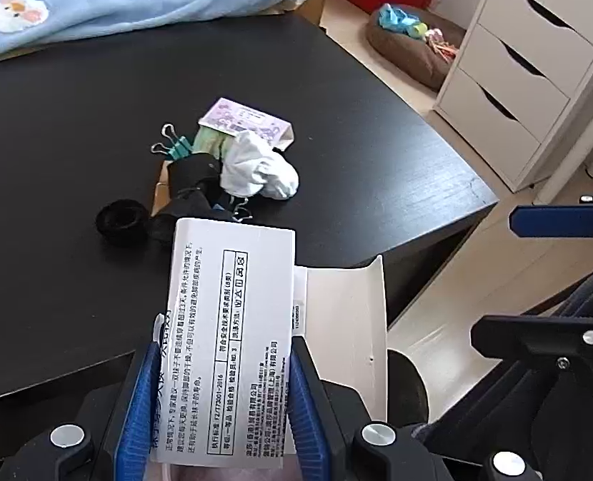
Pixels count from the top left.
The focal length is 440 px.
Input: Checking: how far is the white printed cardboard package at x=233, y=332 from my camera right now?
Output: The estimated depth of the white printed cardboard package at x=233, y=332 from the camera is 109 mm.
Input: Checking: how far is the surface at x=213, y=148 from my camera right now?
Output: The estimated depth of the surface at x=213, y=148 from the camera is 338 mm.
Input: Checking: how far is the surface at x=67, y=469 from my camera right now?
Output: The estimated depth of the surface at x=67, y=469 from the camera is 63 mm.
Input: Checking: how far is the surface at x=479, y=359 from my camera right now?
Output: The estimated depth of the surface at x=479, y=359 from the camera is 764 mm.
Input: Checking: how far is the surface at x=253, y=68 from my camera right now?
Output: The estimated depth of the surface at x=253, y=68 from the camera is 461 mm.
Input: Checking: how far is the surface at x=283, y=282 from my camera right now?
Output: The estimated depth of the surface at x=283, y=282 from the camera is 121 mm.
